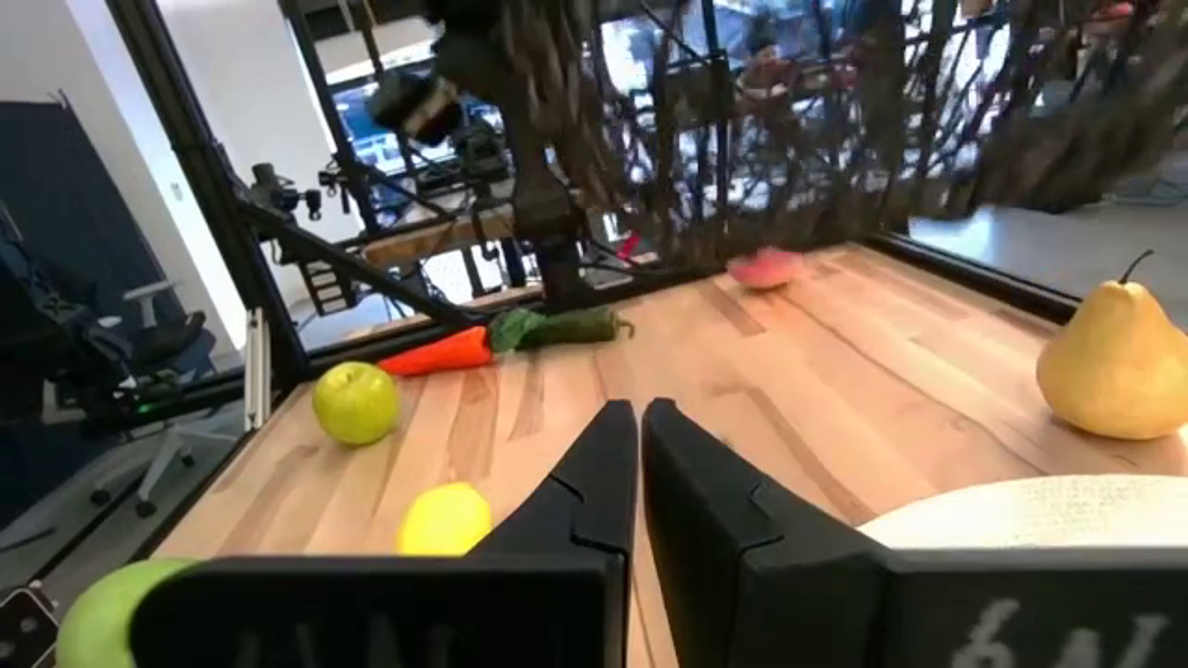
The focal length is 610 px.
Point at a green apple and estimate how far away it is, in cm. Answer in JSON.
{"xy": [357, 398], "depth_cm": 54.7}
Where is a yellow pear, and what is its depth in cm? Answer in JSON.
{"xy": [1110, 368], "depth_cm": 32.5}
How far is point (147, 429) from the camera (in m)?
0.836
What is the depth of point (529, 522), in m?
0.065
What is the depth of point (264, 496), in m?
0.524
